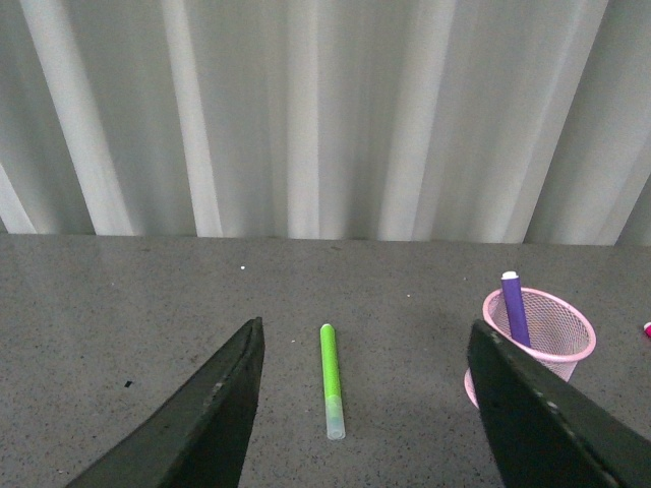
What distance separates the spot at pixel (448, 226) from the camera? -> 68.7 cm.
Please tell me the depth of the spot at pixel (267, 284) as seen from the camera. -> 54.2 cm.
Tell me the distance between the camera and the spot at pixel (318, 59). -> 48.6 cm.
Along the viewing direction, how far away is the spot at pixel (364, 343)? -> 45.4 cm.
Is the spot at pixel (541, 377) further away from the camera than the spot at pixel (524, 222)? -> No.
